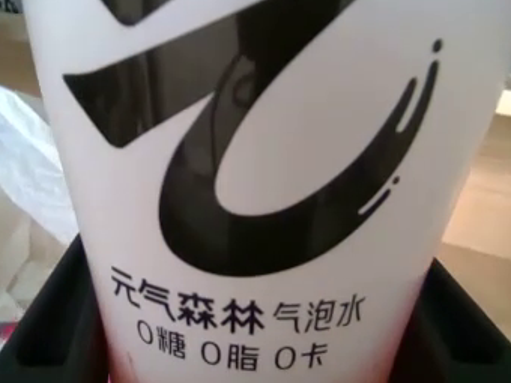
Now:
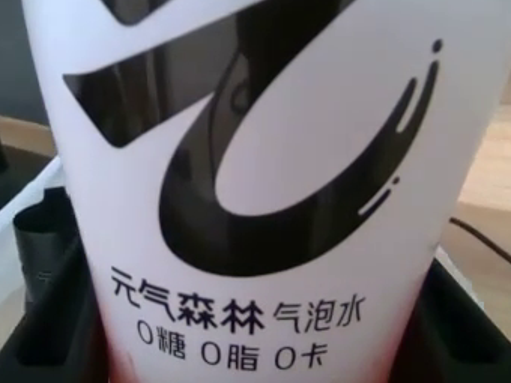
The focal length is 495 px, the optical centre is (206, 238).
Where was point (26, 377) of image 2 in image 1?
on the gripper
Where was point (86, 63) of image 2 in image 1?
on the gripper
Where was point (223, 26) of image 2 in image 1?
on the gripper
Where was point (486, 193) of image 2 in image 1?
hidden
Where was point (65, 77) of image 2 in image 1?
on the gripper
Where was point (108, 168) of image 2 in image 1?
on the gripper
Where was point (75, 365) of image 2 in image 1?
on the gripper
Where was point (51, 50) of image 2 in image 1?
on the gripper
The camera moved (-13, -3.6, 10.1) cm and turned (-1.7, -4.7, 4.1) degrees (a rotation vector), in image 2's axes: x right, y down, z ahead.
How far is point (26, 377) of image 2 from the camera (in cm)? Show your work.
Same point in image 1: it moves with the camera, so can't triangulate
Depth ≈ 7.5 cm
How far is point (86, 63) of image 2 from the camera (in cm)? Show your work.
Same point in image 1: it moves with the camera, so can't triangulate
Depth ≈ 5.3 cm
